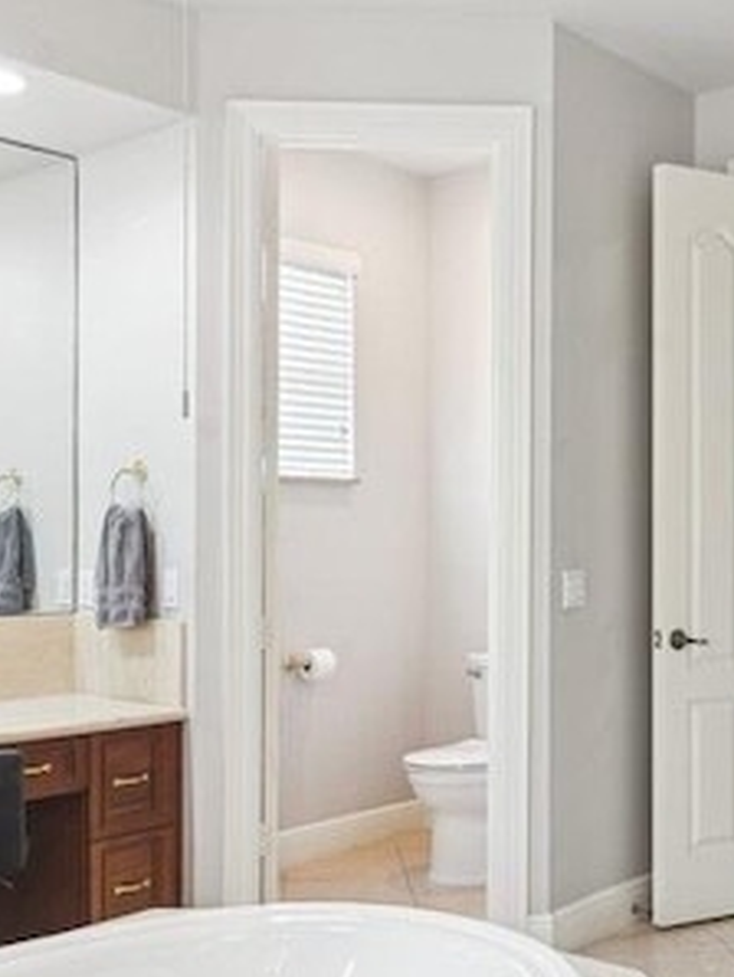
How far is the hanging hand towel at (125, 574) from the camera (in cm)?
362.9
